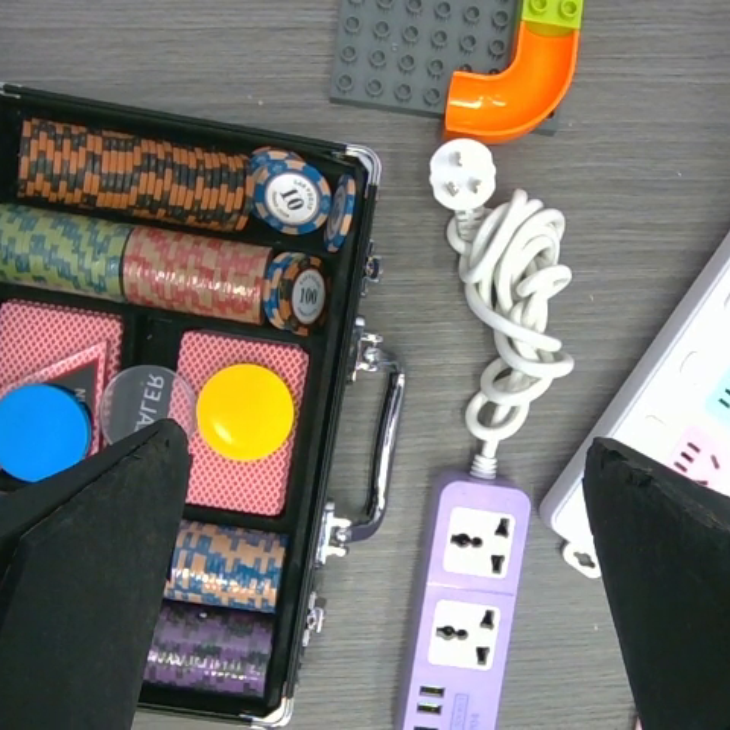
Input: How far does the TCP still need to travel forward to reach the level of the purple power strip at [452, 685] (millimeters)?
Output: about 11 millimeters
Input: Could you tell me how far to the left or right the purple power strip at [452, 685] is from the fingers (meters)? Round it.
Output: right: 0.03 meters
